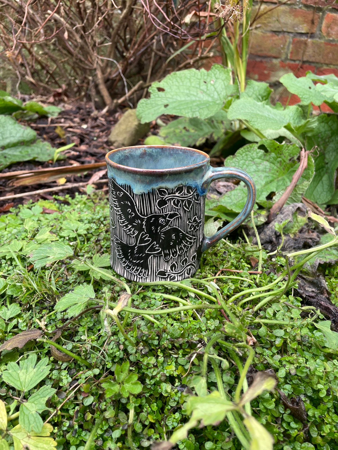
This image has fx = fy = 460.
**Question:** Taking depth into account, what's the distance between the large green leaf at (263, 173) and point (123, 234) (centimeters)?
**Answer:** 21.2 centimetres.

**Question:** From the camera's point of view, which is nearer: the large green leaf at (263, 173) or the blue glazed mug at (163, 210)?
**Answer:** The blue glazed mug.

**Question:** Can you estimate how far the mug rim at (157, 170) is from the blue glazed mug at (163, 210) (centimeters)?
**Answer:** 3.4 centimetres.

**Question:** Can you see whether point (7, 257) or the mug rim is farther from the camera?
**Answer:** Point (7, 257).

**Question:** Looking at this photo, is point (123, 234) farther from the camera than point (170, 385)?
**Answer:** Yes.

**Question:** Say how far point (7, 257) is from point (227, 209). In centimeters, please.
**Answer:** 22.1 centimetres.

**Question:** Find the distance between point (227, 209) and the camera. In centimeters, please.
**Answer:** 47.8 centimetres.

